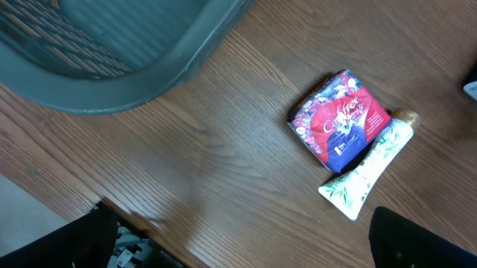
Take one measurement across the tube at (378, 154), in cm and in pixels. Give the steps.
Real size: about 21.5 cm
Edges: (335, 205), (415, 112)
Apparent size = sqrt((415 - 335)^2 + (205 - 112)^2) = 123 px
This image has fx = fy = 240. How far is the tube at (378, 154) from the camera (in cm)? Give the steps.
Depth = focal length * real size / apparent size = 240 * 21.5 / 123 = 42.0 cm
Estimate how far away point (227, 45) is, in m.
0.411
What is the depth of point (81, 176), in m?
0.392
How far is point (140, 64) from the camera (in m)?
0.397
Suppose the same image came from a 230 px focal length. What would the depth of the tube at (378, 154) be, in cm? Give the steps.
Depth = focal length * real size / apparent size = 230 * 21.5 / 123 = 40.2 cm
